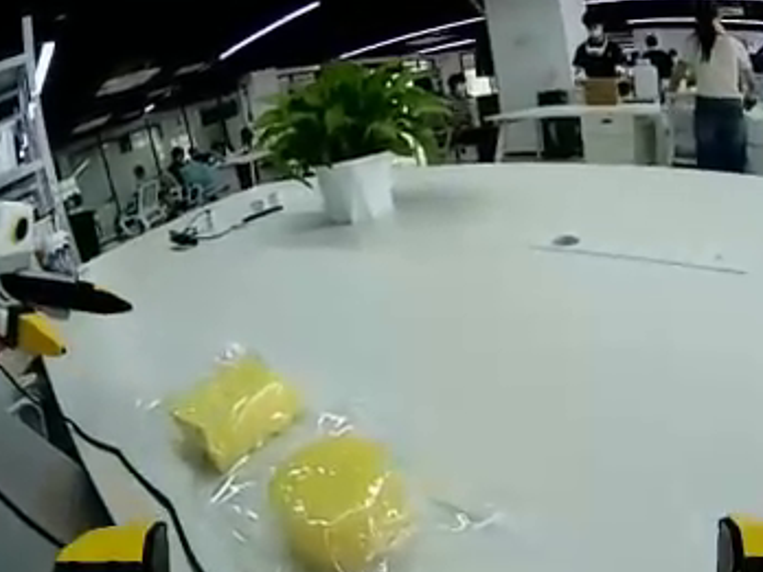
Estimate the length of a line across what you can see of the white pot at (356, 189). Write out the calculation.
True size: about 13.8 cm
Edges: (321, 188), (391, 188)
Size in pixels = 391 - 321 = 70 px
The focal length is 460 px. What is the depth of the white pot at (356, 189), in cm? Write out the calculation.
Distance from the camera = focal length * true size / size in pixels = 460 * 13.8 / 70 = 90.7 cm
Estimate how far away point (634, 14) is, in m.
5.071
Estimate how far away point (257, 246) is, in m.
0.882
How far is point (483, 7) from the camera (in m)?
4.851
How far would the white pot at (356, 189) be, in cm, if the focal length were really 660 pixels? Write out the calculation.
Distance from the camera = focal length * true size / size in pixels = 660 * 13.8 / 70 = 130.1 cm
